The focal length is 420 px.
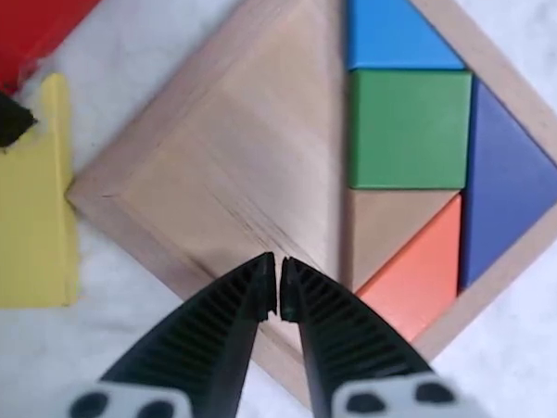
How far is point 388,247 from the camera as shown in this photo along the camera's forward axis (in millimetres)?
129

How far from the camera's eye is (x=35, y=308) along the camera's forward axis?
0.137 m

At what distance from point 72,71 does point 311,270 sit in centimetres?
9.2

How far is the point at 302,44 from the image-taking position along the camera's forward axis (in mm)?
127

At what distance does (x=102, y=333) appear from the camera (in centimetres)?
13.9

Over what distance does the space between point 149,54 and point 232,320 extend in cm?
8.3

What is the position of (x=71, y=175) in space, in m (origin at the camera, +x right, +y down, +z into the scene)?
(-0.064, -0.010, 0.132)

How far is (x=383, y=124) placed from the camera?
0.123 m

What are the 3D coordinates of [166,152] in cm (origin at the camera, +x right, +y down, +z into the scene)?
(-3.4, -1.7, 13.0)

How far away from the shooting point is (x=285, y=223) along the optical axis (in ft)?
0.439

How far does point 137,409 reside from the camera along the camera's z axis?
0.231ft

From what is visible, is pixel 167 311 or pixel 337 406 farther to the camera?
pixel 167 311

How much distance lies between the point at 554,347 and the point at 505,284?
0.123ft

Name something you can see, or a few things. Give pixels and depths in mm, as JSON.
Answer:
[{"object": "tray", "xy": [202, 178], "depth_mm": 131}, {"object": "blue triangle", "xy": [391, 25], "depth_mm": 121}]

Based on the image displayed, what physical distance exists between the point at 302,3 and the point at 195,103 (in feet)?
0.144

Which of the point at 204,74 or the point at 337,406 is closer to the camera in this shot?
the point at 337,406

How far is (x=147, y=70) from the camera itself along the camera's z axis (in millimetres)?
128
